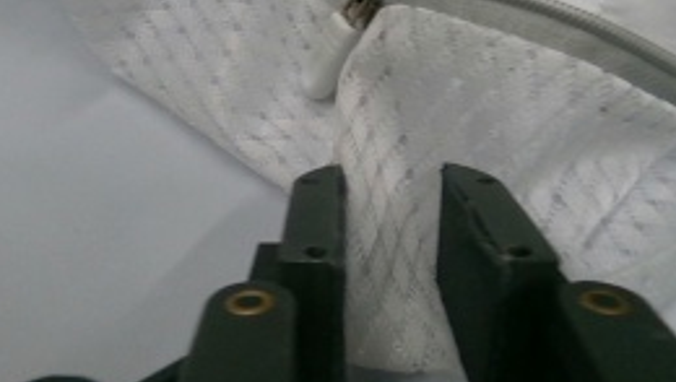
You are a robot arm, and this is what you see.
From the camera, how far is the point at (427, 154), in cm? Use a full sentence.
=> From the lens, the point at (427, 154) is about 9.8cm away.
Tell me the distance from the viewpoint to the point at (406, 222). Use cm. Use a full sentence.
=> The distance between the lens and the point at (406, 222) is 9.4cm.
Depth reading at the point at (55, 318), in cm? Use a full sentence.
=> The estimated depth of the point at (55, 318) from the camera is 10.7cm.
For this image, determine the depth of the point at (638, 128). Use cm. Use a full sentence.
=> Measured from the camera, the point at (638, 128) is 9.8cm away.
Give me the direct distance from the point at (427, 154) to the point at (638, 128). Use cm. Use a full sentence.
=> The Euclidean distance from the point at (427, 154) to the point at (638, 128) measures 3.7cm.
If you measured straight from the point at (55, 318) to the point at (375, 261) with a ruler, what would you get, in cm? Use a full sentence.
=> The point at (55, 318) and the point at (375, 261) sit about 6.3cm from each other.
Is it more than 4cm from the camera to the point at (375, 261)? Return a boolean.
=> true
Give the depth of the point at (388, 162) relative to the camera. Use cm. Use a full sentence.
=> The point at (388, 162) appears at a camera distance of 9.7cm.
